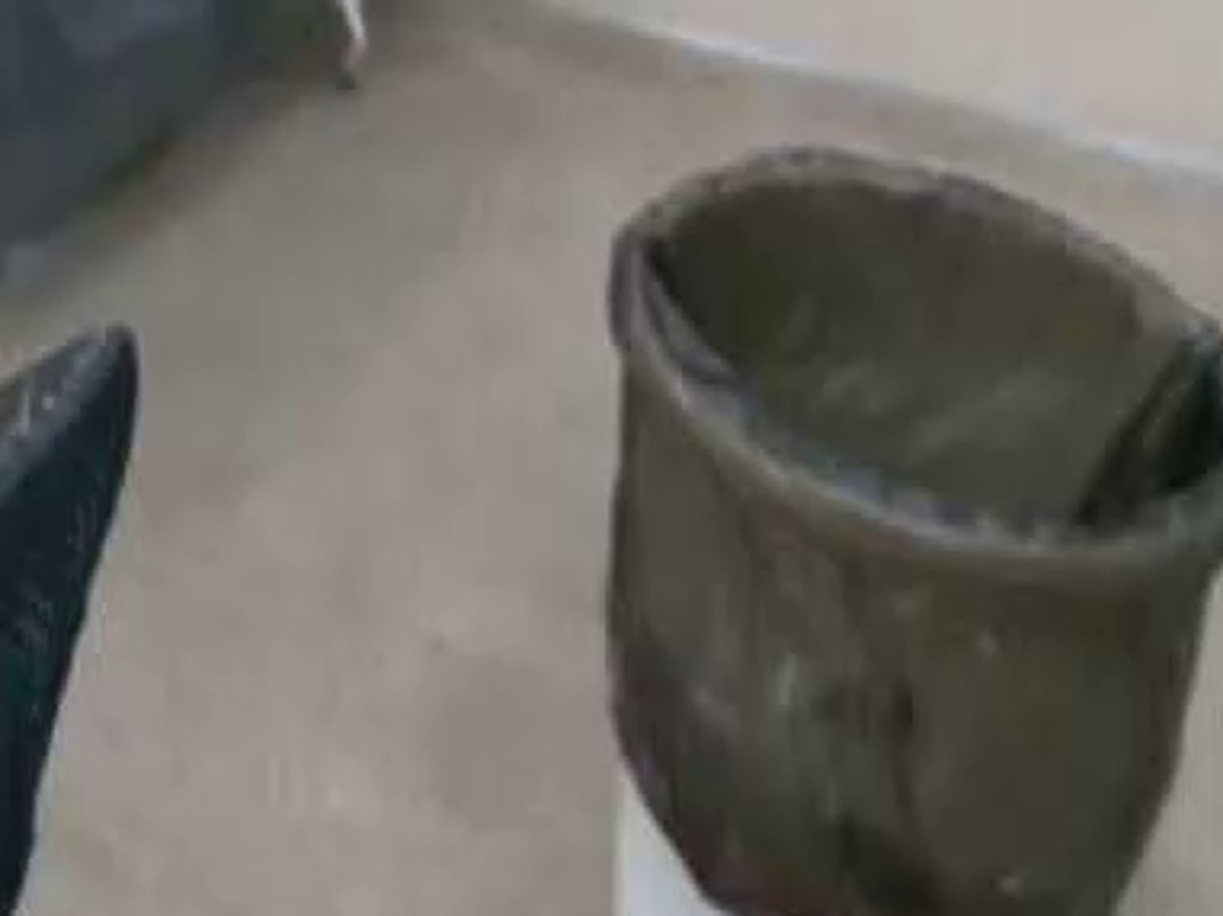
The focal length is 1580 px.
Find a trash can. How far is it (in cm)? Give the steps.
Pixel: (917, 645)
Endpoints: (612, 665), (1191, 671)
Size in the image = sqrt((1191 - 612)^2 + (671 - 665)^2) = 579 px
Actual size ≈ 20.9 cm
Distance = focal length * actual size / size in the image = 1580 * 20.9 / 579 = 57.0 cm
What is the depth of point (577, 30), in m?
1.56
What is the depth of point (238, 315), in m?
1.06
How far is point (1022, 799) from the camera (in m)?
0.54
